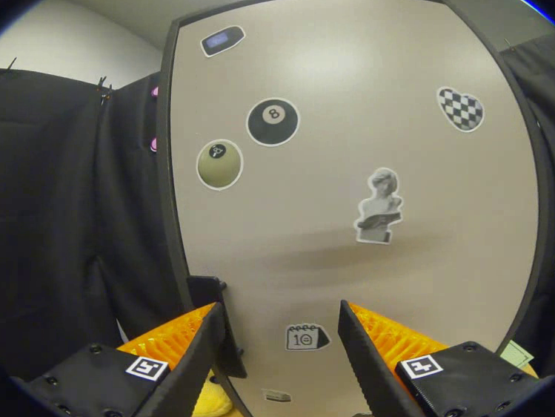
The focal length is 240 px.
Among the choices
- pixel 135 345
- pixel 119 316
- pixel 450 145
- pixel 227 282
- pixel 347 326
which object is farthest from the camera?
pixel 119 316

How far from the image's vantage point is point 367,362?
0.258 ft

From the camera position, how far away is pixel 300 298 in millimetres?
183

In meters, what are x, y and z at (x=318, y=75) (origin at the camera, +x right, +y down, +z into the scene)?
(0.034, -0.124, 0.163)

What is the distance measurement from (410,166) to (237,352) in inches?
9.54

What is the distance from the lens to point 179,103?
0.652 feet

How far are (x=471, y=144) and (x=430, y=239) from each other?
0.096 meters

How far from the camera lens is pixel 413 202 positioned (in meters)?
0.154

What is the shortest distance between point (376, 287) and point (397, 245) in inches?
1.66

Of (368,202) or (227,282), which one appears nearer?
(368,202)

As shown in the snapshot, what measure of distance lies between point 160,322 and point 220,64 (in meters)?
0.899

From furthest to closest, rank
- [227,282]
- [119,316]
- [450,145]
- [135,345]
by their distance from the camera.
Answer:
[119,316], [227,282], [450,145], [135,345]

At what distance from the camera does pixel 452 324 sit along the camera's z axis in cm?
14.9

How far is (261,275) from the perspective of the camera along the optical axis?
0.619ft

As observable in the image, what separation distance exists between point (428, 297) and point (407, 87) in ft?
0.644

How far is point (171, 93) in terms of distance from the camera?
201 mm

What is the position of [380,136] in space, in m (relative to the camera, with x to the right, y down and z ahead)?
(0.076, -0.060, 0.155)

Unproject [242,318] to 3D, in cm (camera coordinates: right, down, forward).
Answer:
(-3.3, 11.7, 19.8)

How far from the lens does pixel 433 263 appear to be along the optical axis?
15.3cm

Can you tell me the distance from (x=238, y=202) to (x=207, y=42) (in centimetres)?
20.3

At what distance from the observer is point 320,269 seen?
6.96 inches

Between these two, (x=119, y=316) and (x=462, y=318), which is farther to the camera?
(x=119, y=316)
